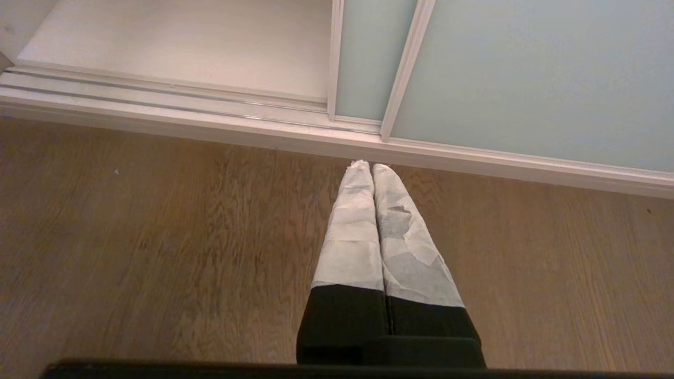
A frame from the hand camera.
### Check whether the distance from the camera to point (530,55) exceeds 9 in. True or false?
True

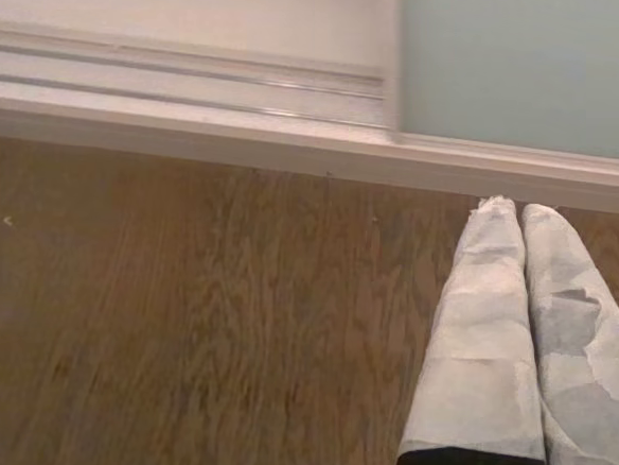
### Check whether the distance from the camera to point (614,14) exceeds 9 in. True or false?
True

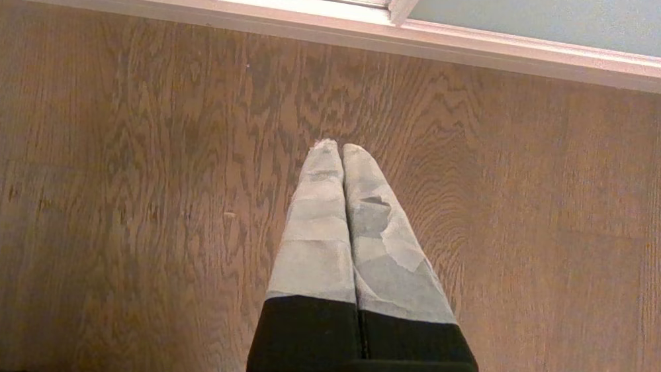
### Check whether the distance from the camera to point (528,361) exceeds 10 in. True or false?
True

